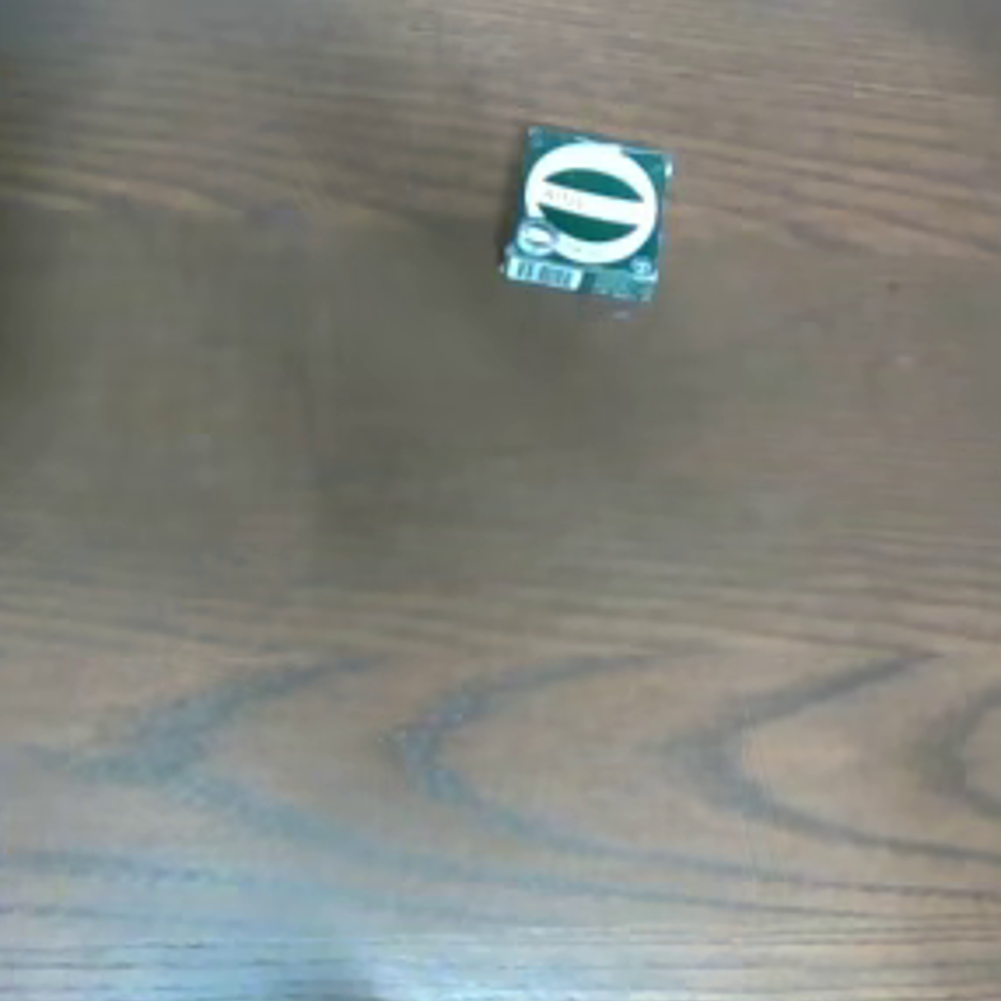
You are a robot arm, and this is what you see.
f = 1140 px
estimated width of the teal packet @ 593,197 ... 6cm
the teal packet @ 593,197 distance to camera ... 48cm
